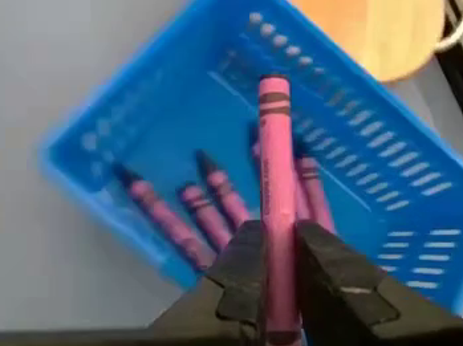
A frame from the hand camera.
Q: From where this photo was taken, how far away is the pink crayon at (x=271, y=163)? Report lengths in cm. Roughly is fine. Answer in JSON.
A: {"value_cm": 11}
Q: The gripper tips — how far from the blue tray at (x=146, y=147)? Report lengths in cm. Roughly is fine. Answer in JSON.
A: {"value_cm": 10}
Q: wrist cam: the pink crayon at (x=271, y=163) above or below the jaws' center line, how far
Report lengths in cm. Roughly is fine. Answer in JSON. Positive means up.
A: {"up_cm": 2}
